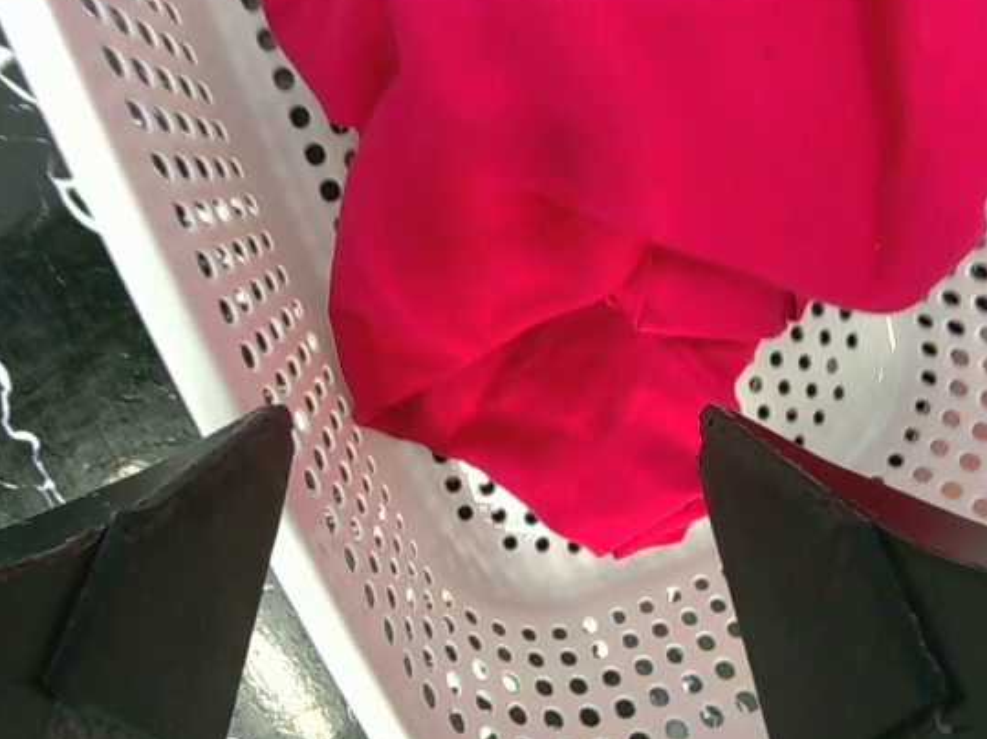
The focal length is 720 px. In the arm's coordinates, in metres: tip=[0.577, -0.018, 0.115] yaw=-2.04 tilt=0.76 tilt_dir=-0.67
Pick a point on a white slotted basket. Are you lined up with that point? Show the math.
White slotted basket: at (477, 639)
Where the gripper would land, going straight down: (452, 370)
Gap right in the image ≈ 0.009 m
Gap up in the image ≈ -0.098 m
Image right, in the arm's axes = (cos(yaw), sin(yaw)) = (cos(-2.04), sin(-2.04)) = (-0.452, -0.892)
Image up, in the arm's axes = (-sin(yaw), cos(yaw)) = (0.892, -0.452)
Move = gap right × image right + gap up × image up = 0.009 × (-0.452, -0.892) + (-0.098) × (0.892, -0.452) = (-0.091, 0.036) m
New position = tip + move = (0.577, -0.018) + (-0.091, 0.036) = (0.486, 0.018) m
Length of the move = √((-0.091)² + 0.036²) = 0.098 m
Lined up (within 0.02 m)? 0.098 ≥ 0.02, so no
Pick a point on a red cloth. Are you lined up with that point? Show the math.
Red cloth: at (660, 114)
Where the gripper would land, going straight down: (452, 370)
Gap right in the image ≈ 0.046 m
Gap up in the image ≈ 0.067 m
Image right, in the arm's axes = (cos(yaw), sin(yaw)) = (cos(-2.04), sin(-2.04)) = (-0.452, -0.892)
Image up, in the arm's axes = (-sin(yaw), cos(yaw)) = (0.892, -0.452)
Move = gap right × image right + gap up × image up = 0.046 × (-0.452, -0.892) + 0.067 × (0.892, -0.452) = (0.039, -0.071) m
New position = tip + move = (0.577, -0.018) + (0.039, -0.071) = (0.616, -0.089) m
Length of the move = √(0.039² + (-0.071)²) = 0.081 m
Lined up (within 0.02 m)? 0.081 ≥ 0.02, so no
